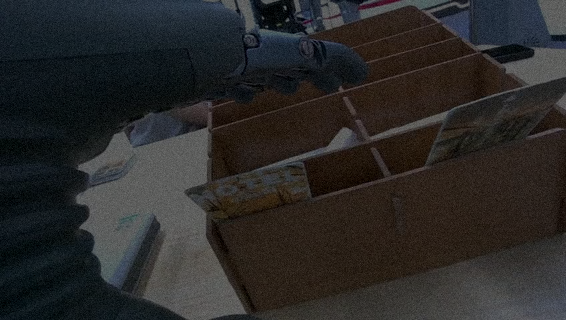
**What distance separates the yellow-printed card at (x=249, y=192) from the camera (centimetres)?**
12.2 cm

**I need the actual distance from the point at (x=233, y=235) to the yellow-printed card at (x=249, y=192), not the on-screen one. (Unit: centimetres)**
2.9 cm

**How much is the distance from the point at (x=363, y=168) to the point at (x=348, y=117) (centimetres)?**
4.4 cm

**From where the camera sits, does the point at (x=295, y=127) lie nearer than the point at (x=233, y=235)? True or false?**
false

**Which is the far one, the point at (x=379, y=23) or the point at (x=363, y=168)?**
the point at (x=379, y=23)

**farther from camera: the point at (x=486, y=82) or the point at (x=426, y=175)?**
the point at (x=486, y=82)

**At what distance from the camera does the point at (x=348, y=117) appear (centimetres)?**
18.2 cm

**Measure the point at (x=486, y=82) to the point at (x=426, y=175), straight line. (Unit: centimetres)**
9.2 cm

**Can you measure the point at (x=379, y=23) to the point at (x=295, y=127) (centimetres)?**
12.5 cm

